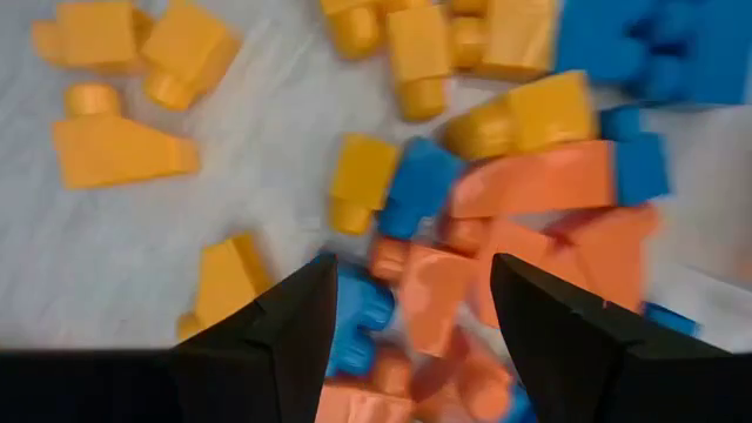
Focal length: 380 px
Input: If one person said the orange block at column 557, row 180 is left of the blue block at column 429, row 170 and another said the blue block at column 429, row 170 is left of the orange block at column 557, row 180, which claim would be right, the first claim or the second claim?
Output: The second claim.
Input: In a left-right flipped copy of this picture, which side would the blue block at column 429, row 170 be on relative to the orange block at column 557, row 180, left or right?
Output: Right.
